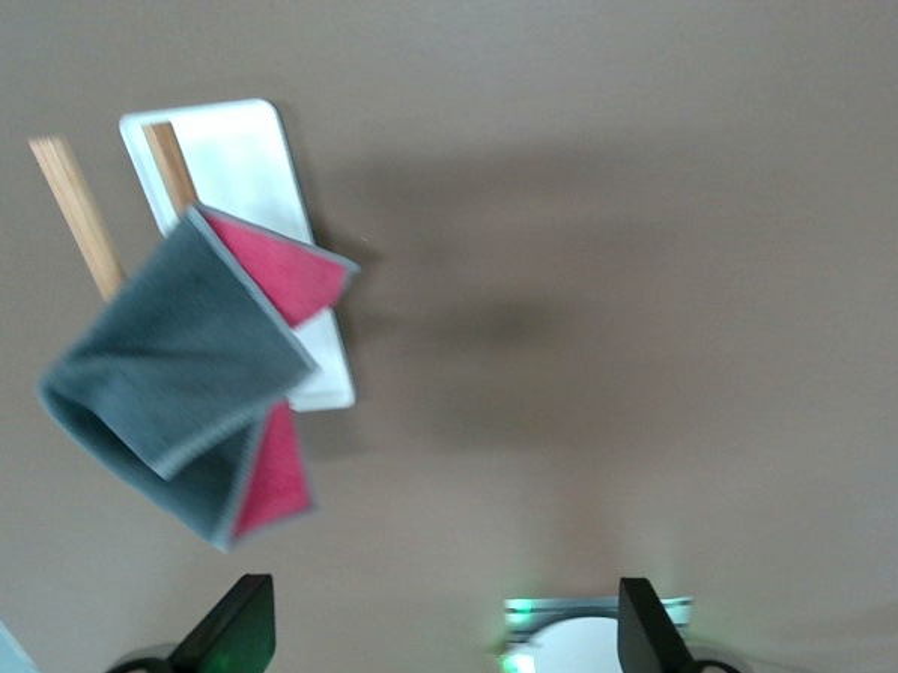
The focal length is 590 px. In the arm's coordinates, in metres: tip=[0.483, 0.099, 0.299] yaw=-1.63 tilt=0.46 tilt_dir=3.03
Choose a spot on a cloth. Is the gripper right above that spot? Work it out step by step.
Cloth: at (181, 377)
Going straight down, the gripper lands at: (479, 230)
Gap right in the picture ≈ -0.159 m
Gap up in the picture ≈ -0.026 m
Picture right, in the arm's axes = (cos(yaw), sin(yaw)) = (cos(-1.63), sin(-1.63)) = (-0.059, -0.998)
Picture up, in the arm's axes = (-sin(yaw), cos(yaw)) = (0.998, -0.059)
Move = gap right × picture right + gap up × picture up = -0.159 × (-0.059, -0.998) + (-0.026) × (0.998, -0.059) = (-0.017, 0.160) m
Target = tip + move = (0.483, 0.099) + (-0.017, 0.160) = (0.466, 0.259) m
Distance to move = √((-0.017)² + 0.160²) = 0.161 m
Lined up (within 0.02 m)? 0.161 ≥ 0.02, so no
